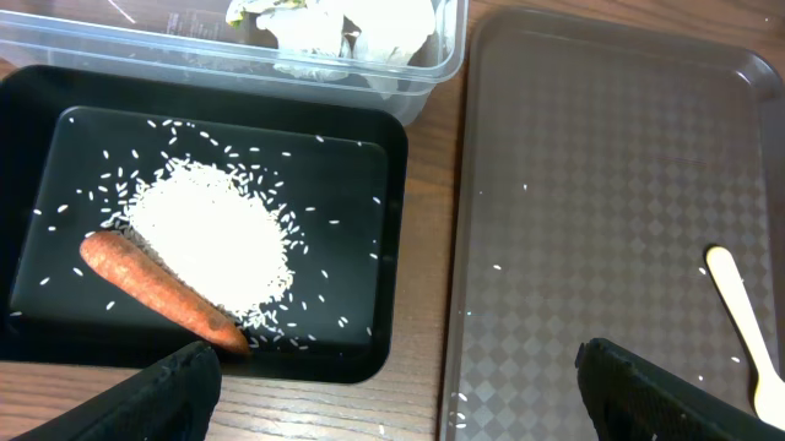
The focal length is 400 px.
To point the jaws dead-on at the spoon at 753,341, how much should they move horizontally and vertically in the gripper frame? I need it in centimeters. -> The alignment correction needed for the spoon at 753,341 in the gripper frame is 29.3 cm to the right and 15.7 cm down.
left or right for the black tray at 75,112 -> The black tray at 75,112 is positioned to the gripper's left.
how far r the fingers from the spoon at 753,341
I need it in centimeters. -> The gap between the jaw tips and the spoon at 753,341 is about 37.6 cm.
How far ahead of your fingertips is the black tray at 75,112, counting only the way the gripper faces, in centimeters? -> Only counting the approach direction, the black tray at 75,112 is forward of the fingertip plane by 23.0 cm.
